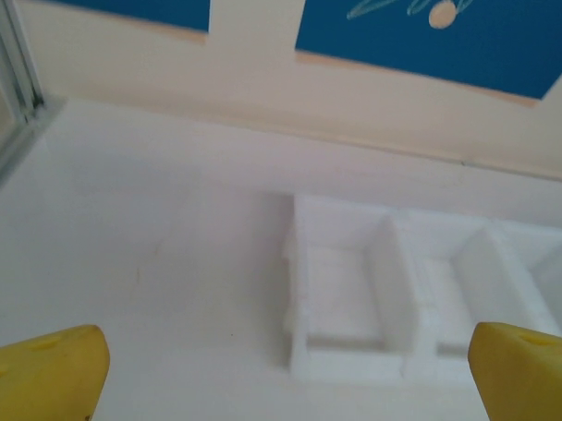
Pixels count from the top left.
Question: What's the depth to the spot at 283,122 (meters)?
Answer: 0.621

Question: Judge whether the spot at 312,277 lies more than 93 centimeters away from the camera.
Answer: nope

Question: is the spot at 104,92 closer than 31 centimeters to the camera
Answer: nope

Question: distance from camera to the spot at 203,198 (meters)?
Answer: 0.474

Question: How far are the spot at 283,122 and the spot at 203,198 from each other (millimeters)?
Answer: 226

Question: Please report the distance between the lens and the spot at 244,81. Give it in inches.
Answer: 22.3

